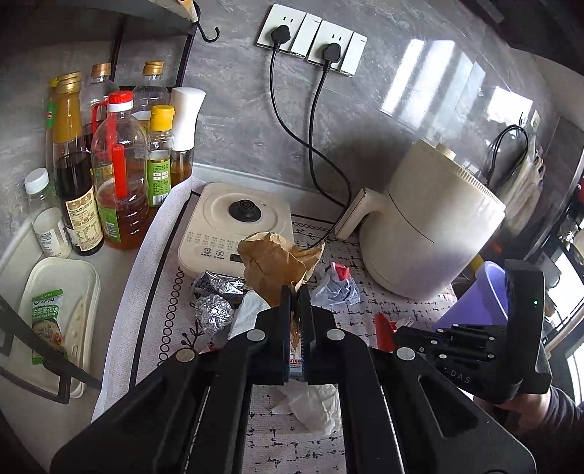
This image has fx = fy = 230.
**Question:** Which is nearer in depth, the cream air fryer @ (429, 234) or the foil ball @ (213, 313)?
**Answer:** The foil ball is nearer.

**Question:** Tell me the distance from the viewpoint to the spot at (137, 345). Give it in inches. Round it.
**Answer:** Depth: 7 inches.

**Question:** Can you tell how far the crumpled brown paper bag @ (274, 267) is from the camera in inches? Round it.
**Answer:** Somewhere near 5 inches.

**Question:** I want the depth gap: how far behind the spot at (297, 407) is the spot at (441, 100) in inches? Round it.
**Answer:** It's 6 inches deeper.

**Question:** Quick one: depth of the spot at (400, 271) in inches? Round it.
**Answer:** Close to 14 inches.

